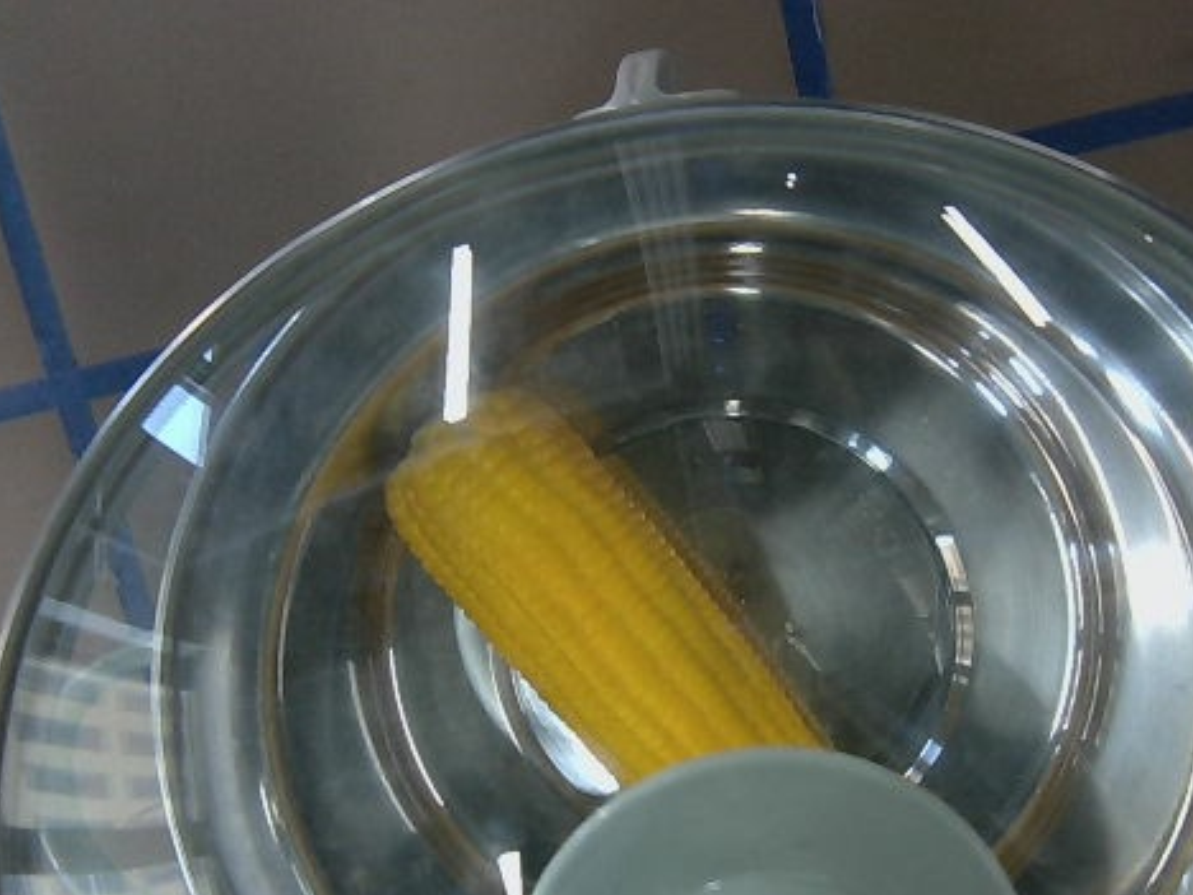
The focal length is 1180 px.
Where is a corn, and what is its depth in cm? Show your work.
Position in the image: (511, 508)
Edges: (523, 675), (674, 542)
Size in the image = √((674 - 523)² + (675 - 542)²) = 201 px
True size ≈ 4.8 cm
Distance = focal length × true size / size in the image = 1180 × 4.8 / 201 = 28.2 cm
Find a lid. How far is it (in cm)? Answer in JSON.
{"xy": [1071, 539], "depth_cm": 28.8}
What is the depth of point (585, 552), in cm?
27.1
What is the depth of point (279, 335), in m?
0.20
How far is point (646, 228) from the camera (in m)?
0.20
